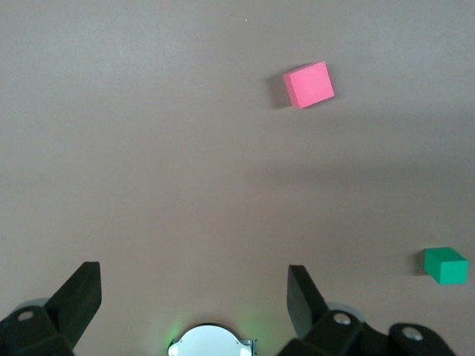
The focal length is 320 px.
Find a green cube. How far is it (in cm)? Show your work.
Position in the image: (445, 265)
Opposite edges: (446, 247), (446, 284)
Apparent span = 284 - 247 = 37 px
Real span ≈ 6.9 cm
Depth = focal length × real span / apparent span = 320 × 6.9 / 37 = 59.7 cm
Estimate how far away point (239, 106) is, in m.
0.587
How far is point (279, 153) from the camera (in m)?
0.607
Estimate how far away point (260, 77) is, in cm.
57.3
